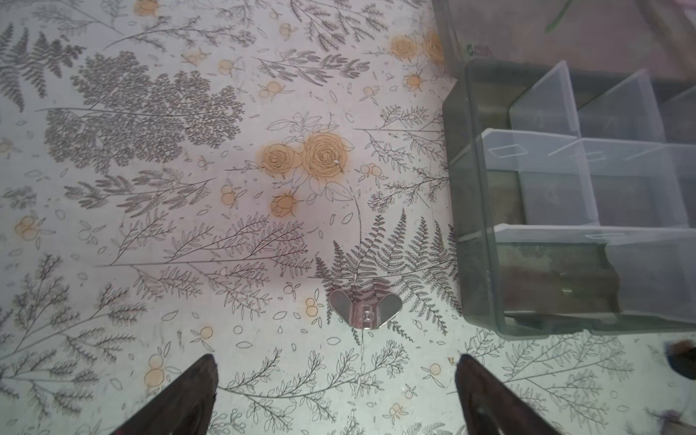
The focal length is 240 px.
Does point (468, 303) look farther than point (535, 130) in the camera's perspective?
No

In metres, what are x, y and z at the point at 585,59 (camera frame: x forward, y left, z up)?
(0.275, -0.278, 0.177)

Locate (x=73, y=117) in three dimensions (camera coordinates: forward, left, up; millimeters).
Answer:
(203, 221, 86)

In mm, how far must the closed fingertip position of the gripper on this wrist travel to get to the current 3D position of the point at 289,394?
113

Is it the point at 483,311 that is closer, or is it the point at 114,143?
the point at 483,311

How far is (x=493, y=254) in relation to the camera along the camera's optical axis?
0.16 metres

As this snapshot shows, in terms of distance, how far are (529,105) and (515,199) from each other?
0.259ft

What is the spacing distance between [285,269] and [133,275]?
112 mm

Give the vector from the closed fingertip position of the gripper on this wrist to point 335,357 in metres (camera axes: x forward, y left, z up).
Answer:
(0.094, 0.001, -0.042)

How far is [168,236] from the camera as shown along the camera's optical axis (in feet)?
0.63

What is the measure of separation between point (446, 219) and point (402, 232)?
4.3 cm

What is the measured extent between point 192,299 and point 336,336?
113 mm

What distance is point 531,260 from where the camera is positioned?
0.22 meters

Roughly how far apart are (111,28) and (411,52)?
0.28 m

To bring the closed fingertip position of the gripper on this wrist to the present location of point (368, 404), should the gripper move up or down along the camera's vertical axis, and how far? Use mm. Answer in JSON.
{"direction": "down", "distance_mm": 73}

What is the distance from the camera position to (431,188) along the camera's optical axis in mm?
225

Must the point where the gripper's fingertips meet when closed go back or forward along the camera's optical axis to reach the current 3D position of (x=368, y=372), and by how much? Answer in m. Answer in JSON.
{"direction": "forward", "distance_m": 0.095}

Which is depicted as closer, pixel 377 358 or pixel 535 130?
pixel 377 358

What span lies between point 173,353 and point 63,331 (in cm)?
7.8

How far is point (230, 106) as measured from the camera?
0.22 m

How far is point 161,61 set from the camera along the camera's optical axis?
222 mm

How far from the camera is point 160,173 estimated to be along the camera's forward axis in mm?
202

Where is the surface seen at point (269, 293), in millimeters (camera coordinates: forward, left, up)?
(193, 54, -48)

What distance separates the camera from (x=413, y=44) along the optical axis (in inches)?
10.03

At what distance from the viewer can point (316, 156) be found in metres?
0.22
